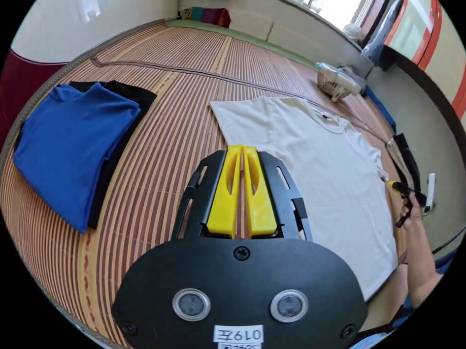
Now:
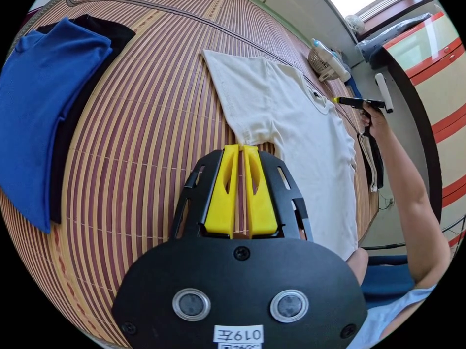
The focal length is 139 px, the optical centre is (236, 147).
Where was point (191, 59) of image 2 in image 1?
[202, 111]
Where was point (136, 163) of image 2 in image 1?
[160, 191]
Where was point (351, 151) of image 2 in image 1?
[377, 163]
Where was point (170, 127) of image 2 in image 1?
[186, 165]
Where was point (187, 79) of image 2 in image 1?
[199, 128]
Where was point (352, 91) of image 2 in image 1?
[372, 101]
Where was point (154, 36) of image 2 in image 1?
[171, 95]
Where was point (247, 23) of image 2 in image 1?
[250, 67]
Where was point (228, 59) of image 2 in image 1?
[233, 105]
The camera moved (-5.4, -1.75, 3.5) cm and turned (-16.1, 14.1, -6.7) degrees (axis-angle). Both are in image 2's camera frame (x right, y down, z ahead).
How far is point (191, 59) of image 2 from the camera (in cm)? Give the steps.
In image 1: (202, 111)
Lens distortion: too large to triangulate
Estimated depth: about 21.9 cm
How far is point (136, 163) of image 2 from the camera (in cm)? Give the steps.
In image 1: (160, 191)
Lens distortion: too large to triangulate
Estimated depth: about 13.1 cm
